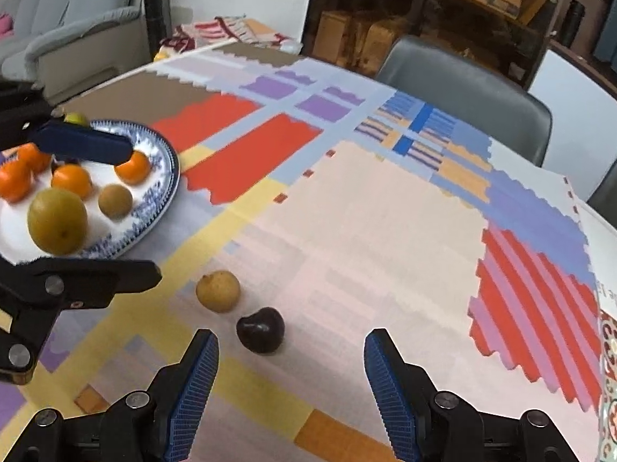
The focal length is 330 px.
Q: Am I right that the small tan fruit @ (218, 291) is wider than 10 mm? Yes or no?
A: Yes
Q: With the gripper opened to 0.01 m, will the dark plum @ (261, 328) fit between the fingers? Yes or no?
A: No
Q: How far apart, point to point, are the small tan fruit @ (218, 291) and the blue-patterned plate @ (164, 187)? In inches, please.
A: About 4.6 in
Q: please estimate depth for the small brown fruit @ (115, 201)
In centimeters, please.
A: About 22.8 cm
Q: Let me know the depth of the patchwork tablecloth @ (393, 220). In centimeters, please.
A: About 29.5 cm
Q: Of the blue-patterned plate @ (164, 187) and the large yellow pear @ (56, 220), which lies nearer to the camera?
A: The large yellow pear
